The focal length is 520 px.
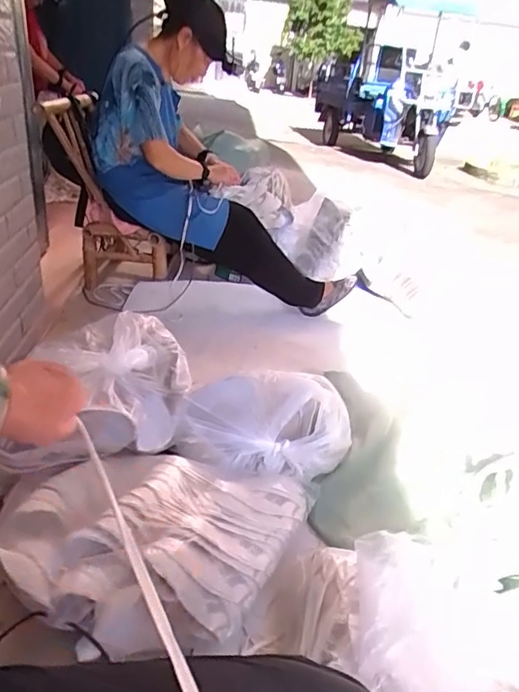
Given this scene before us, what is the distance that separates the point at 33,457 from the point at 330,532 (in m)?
0.566

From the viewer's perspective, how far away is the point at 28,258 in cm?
134.7

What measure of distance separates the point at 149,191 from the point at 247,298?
0.484 meters

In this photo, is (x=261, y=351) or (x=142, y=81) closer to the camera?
(x=142, y=81)

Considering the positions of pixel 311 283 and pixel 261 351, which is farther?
pixel 311 283

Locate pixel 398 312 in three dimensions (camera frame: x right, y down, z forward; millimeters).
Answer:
(545, -131, 2033)

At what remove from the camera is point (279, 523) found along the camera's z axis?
2.878 ft

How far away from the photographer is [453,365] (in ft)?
6.730

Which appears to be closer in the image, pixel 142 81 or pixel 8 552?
pixel 8 552

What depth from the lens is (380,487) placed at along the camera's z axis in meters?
1.105

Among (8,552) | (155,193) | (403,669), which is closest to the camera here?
(403,669)

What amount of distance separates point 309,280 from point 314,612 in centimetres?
126.6

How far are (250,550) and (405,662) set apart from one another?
276 mm

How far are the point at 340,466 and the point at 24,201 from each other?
1.001m

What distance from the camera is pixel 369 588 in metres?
0.682

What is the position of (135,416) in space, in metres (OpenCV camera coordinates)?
(-0.216, 0.123, 0.905)

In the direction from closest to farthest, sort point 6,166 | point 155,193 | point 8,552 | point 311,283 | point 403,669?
point 403,669 < point 8,552 < point 6,166 < point 155,193 < point 311,283

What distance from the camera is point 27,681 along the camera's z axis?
0.317 meters

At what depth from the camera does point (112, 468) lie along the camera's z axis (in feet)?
2.869

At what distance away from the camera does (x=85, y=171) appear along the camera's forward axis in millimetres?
1658

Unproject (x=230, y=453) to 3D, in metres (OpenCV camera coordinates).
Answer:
(-0.055, 0.204, 0.993)

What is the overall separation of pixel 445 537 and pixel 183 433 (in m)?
0.511

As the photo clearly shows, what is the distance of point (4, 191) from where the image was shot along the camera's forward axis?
1182 mm
